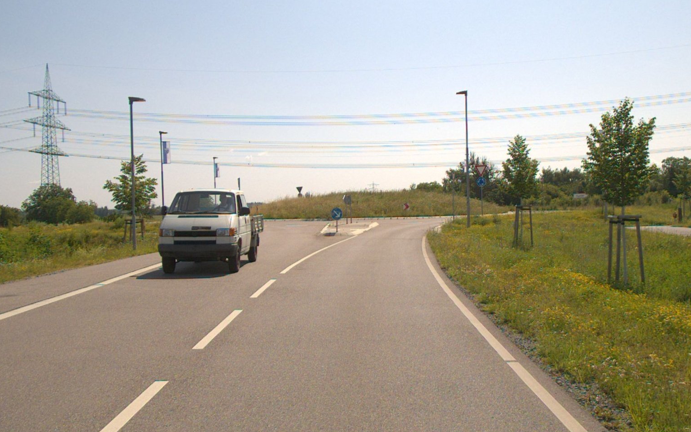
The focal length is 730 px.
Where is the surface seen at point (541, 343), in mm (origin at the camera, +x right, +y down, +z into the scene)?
(2170, 1342, 8017)

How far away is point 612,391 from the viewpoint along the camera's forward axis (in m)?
6.06

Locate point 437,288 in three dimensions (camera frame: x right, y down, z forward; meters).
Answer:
(1.72, 1.28, 13.58)

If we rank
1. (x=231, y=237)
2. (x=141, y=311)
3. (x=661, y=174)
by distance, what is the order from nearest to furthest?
(x=141, y=311) → (x=661, y=174) → (x=231, y=237)

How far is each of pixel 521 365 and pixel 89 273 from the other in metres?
13.5

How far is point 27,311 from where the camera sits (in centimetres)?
1126

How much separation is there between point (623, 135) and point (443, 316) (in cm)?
769

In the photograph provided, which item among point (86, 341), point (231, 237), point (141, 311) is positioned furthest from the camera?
point (231, 237)

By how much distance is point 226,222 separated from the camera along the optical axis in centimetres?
1752

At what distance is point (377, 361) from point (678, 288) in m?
8.78

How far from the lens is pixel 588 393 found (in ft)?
20.0

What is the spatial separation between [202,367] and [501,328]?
3.92m

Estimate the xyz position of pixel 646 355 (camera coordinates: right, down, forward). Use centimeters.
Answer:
(297, 131, 712)

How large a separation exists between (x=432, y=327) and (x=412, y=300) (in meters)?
2.58

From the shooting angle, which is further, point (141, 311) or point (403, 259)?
point (403, 259)

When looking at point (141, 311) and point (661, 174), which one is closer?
point (141, 311)

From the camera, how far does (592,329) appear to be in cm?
800

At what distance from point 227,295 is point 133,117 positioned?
14824 mm

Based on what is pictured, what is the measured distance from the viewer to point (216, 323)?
985cm

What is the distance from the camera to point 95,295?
43.2 feet

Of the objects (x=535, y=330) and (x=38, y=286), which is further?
(x=38, y=286)

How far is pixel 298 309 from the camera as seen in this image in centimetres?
1103

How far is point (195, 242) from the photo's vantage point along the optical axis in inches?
680
